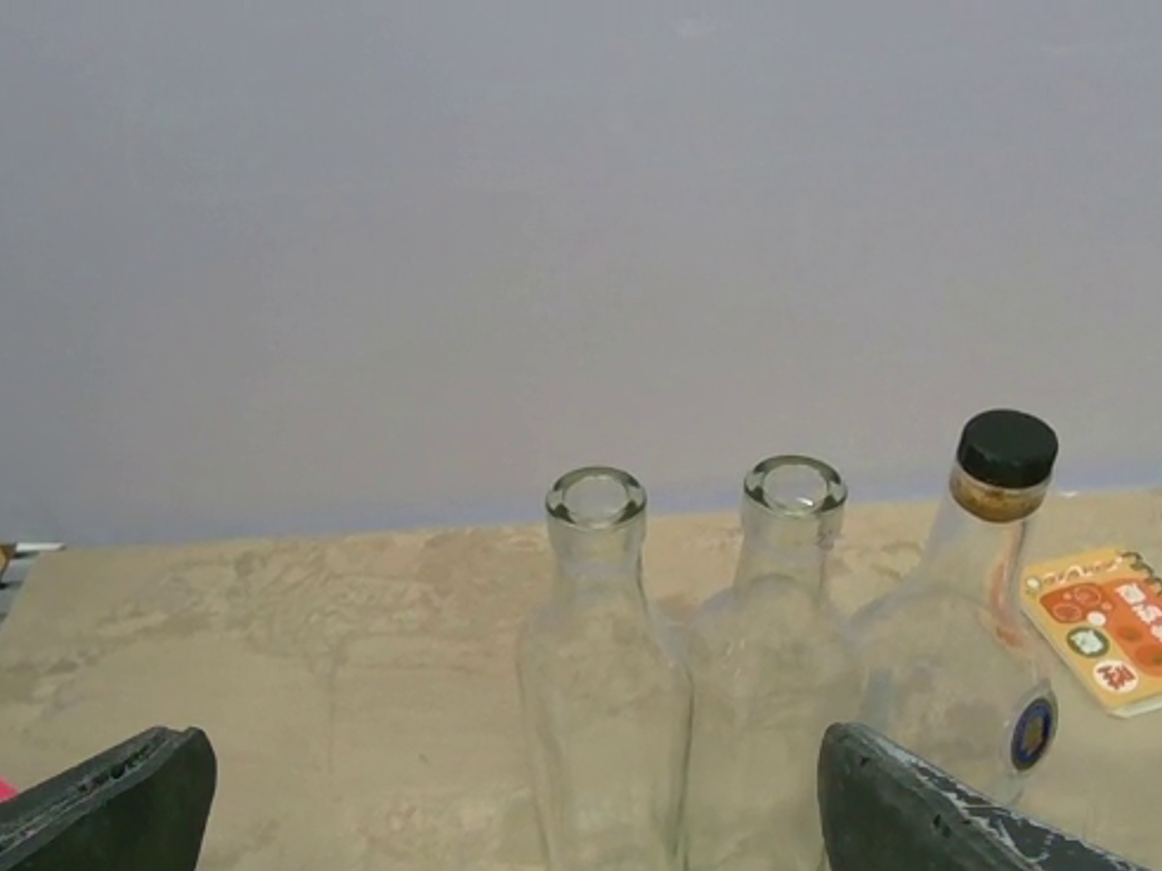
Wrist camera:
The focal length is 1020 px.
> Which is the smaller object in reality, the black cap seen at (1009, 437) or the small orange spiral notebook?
the black cap
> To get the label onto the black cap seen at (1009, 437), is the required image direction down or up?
up
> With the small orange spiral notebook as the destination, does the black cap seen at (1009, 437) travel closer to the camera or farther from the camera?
farther
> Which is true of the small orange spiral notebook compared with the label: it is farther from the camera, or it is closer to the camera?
farther
